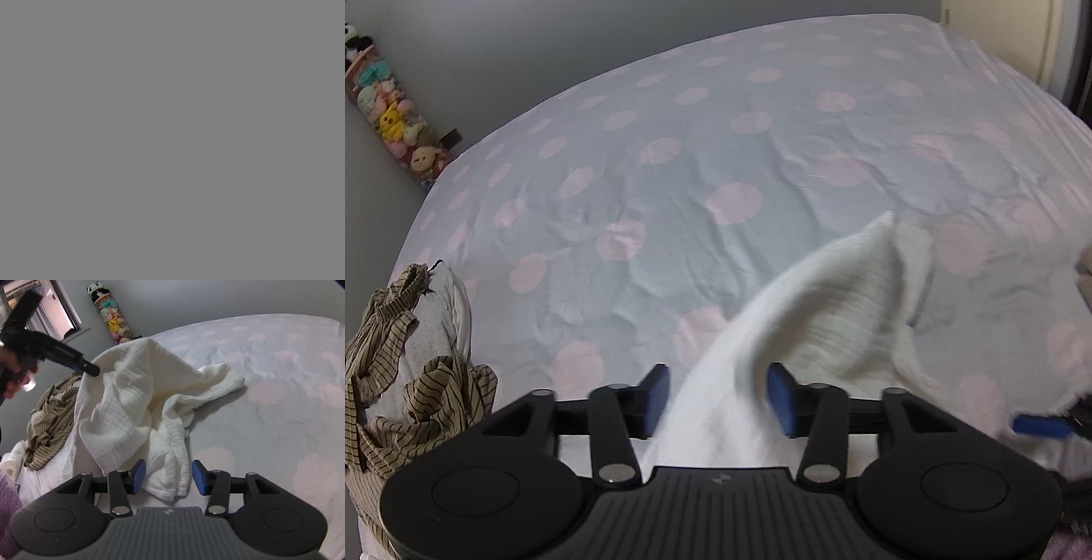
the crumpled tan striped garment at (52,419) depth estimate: 470 mm.
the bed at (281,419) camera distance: 207 mm.
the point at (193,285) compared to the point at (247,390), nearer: The point at (247,390).
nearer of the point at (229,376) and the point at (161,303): The point at (229,376).
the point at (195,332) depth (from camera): 757 mm.
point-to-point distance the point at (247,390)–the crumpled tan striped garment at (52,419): 601 mm.
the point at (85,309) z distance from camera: 1601 mm.
